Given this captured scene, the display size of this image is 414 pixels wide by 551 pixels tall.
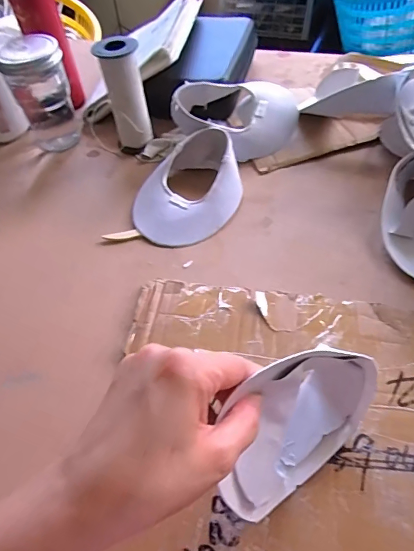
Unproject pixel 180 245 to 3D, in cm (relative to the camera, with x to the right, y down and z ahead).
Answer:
(-3.2, -3.6, 49.2)

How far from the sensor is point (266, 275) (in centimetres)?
45.7

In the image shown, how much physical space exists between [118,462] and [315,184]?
0.450 m

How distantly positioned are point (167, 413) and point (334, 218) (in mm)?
382

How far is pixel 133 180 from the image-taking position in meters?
0.576

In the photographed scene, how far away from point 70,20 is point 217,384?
1.577 metres

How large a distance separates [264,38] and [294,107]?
1.746 meters

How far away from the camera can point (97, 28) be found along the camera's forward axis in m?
1.411

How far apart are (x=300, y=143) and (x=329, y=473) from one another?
0.434 m

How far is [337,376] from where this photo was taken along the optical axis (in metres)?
0.340

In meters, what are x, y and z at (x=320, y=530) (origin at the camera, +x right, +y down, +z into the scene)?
(0.083, 0.188, 0.303)

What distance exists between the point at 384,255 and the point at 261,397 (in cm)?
28.9

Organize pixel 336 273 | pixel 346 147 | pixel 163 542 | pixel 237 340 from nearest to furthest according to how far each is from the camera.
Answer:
pixel 163 542
pixel 237 340
pixel 336 273
pixel 346 147

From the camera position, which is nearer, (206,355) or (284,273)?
(206,355)

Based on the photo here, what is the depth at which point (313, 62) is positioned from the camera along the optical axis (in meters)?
0.748

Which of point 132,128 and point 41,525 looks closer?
point 41,525

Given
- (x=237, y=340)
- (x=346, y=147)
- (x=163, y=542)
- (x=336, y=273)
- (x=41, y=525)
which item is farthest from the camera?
(x=346, y=147)

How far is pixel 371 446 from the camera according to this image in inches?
13.17

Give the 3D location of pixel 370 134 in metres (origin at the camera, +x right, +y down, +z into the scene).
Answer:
(0.231, -0.200, 0.582)

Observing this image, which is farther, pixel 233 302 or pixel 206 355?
pixel 233 302

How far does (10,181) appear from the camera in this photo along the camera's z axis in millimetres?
596

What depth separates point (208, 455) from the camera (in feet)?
0.626

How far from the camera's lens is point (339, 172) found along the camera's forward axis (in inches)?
21.79
